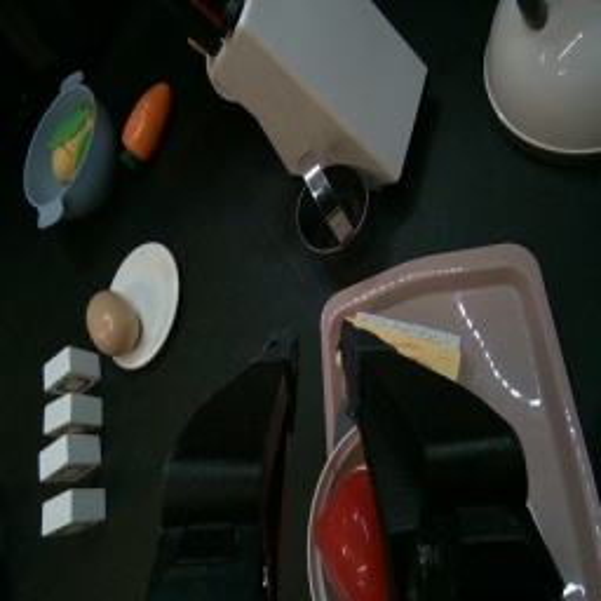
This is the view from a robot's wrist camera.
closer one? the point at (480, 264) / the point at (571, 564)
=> point at (571, 564)
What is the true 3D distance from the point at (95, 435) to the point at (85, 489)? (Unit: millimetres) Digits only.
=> 43
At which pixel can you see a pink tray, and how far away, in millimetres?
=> (482, 318), 254 millimeters
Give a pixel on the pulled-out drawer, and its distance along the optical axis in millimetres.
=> pulled-out drawer not visible
